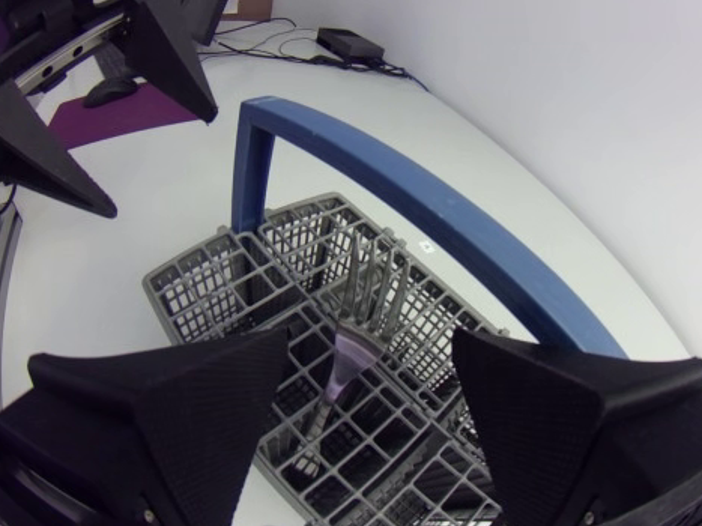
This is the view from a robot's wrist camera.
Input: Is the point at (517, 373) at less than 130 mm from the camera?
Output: yes
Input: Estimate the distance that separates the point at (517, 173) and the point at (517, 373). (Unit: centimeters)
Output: 64.2 cm
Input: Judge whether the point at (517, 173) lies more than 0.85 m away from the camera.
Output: no
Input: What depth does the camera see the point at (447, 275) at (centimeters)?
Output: 38.0 cm
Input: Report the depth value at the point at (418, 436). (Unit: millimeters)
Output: 144 mm
